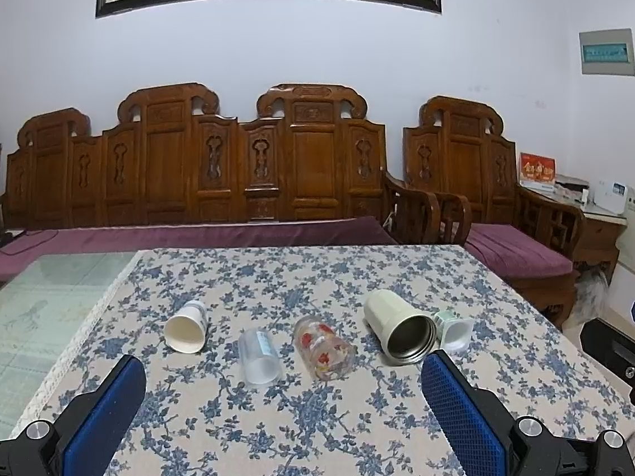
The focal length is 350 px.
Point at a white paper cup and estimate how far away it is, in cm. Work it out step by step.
Position in the image: (187, 328)
Opposite edges: (164, 324), (208, 328)
Apparent span = √((208 − 164)² + (328 − 324)²) = 44 px
True span ≈ 7.3 cm
Depth = focal length × true span ÷ apparent span = 350 × 7.3 ÷ 44 = 58.1 cm
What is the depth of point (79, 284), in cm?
75.8
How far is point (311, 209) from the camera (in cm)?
159.6
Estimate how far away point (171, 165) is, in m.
1.551
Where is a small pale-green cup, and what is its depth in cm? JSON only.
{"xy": [453, 329], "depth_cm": 53.5}
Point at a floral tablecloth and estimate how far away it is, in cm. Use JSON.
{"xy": [285, 449], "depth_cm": 37.1}
